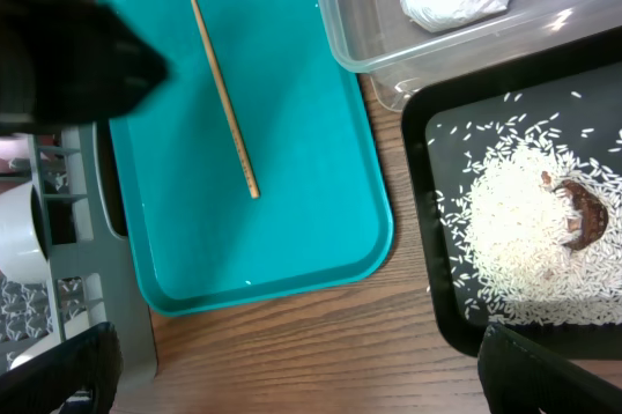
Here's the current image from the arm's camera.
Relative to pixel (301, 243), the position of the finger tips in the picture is lower.
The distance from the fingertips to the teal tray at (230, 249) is 30.2 centimeters.
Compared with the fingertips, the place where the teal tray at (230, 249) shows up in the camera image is higher.
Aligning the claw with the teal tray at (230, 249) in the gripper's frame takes 7.2 centimeters to the left and 13.0 centimeters down.
